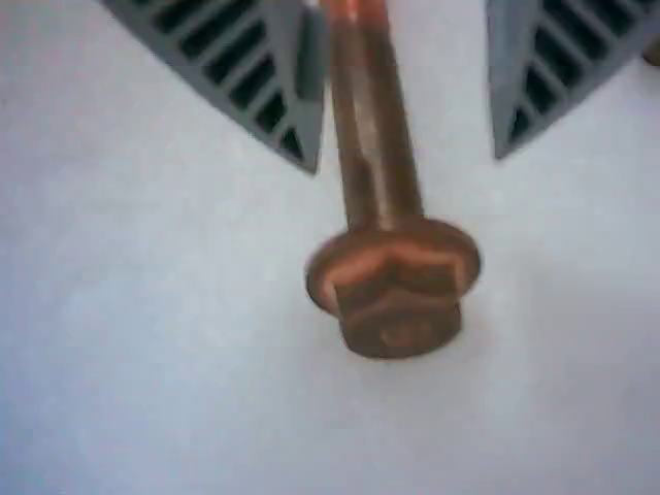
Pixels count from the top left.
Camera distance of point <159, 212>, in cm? ~14.4 cm
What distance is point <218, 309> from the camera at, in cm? ~16.1 cm
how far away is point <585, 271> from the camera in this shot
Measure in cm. ~14.8 cm
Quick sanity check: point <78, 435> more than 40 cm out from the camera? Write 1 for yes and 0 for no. 0
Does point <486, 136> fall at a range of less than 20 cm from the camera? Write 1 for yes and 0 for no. 1
